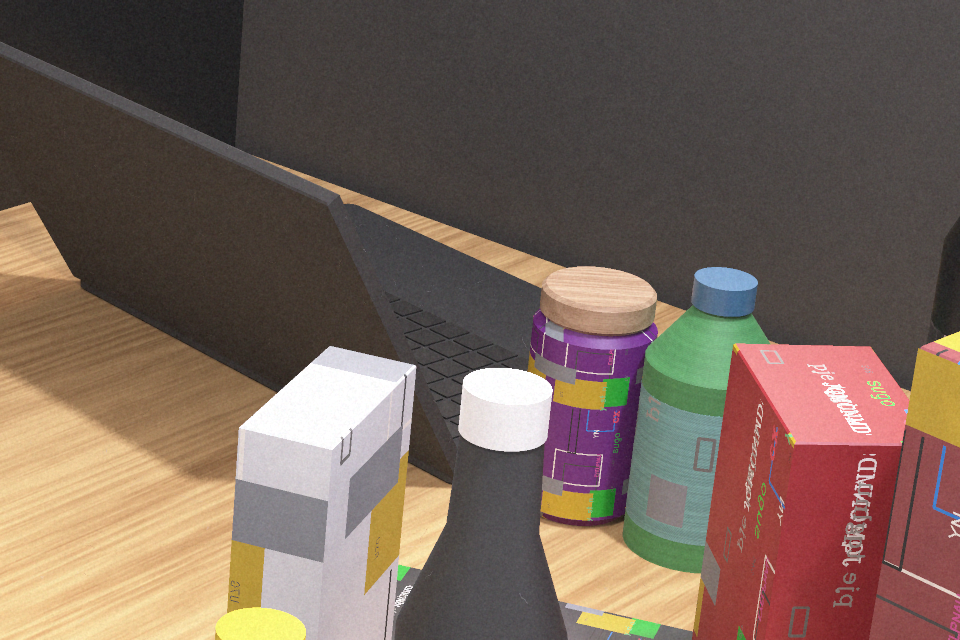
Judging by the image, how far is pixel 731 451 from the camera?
1093 millimetres

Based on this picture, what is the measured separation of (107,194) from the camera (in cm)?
140.0

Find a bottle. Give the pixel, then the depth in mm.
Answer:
(686, 420), 1255 mm

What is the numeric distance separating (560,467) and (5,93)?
358mm

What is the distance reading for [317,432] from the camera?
954 mm

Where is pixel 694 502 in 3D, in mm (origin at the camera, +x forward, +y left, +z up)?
(1268, -102, -87)

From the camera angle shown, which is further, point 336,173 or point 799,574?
point 336,173

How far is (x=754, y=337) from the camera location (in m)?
1.259

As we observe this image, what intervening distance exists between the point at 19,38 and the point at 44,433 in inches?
13.52

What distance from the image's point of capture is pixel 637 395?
4.249 ft

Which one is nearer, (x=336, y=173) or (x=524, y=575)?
(x=524, y=575)

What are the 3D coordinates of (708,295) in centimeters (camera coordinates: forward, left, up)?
(125.1, -10.7, 1.1)

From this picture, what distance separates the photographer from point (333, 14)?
67.76 inches

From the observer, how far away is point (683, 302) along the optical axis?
1609 millimetres

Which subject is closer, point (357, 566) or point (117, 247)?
point (357, 566)

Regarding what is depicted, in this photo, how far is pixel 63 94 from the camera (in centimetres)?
134.1

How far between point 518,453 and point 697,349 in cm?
37.7

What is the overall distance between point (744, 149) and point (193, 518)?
44.1cm
